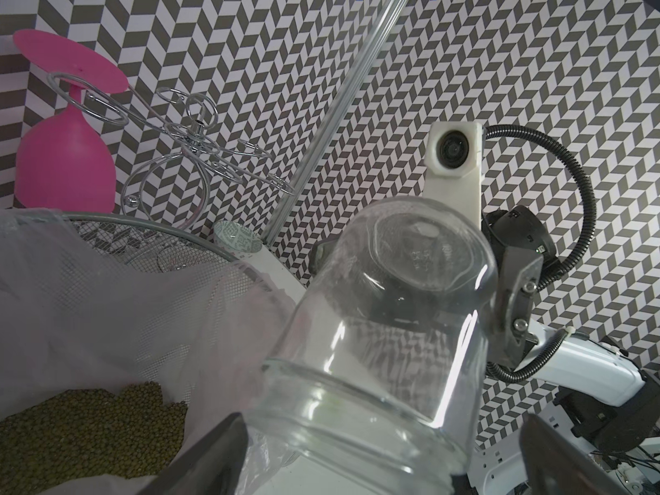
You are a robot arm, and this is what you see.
<question>Estimate the extra distance from the camera to the surface at 499,178 compared with the surface at 595,360.
[a] 73.2 cm
[b] 33.4 cm
[c] 160.5 cm</question>
<answer>b</answer>
<question>Tell me the distance between the camera and the surface at 494,406.
[a] 65.0 cm
[b] 27.9 cm
[c] 18.2 cm
[d] 42.6 cm</question>
<answer>a</answer>
<question>In this picture, how far from the camera is the surface at 347,53?
[a] 32.2 cm
[b] 140.2 cm
[c] 292.7 cm
[d] 67.2 cm</question>
<answer>d</answer>
<question>More than 200 cm between the camera and the surface at 303,225?
[a] No
[b] Yes</question>
<answer>a</answer>
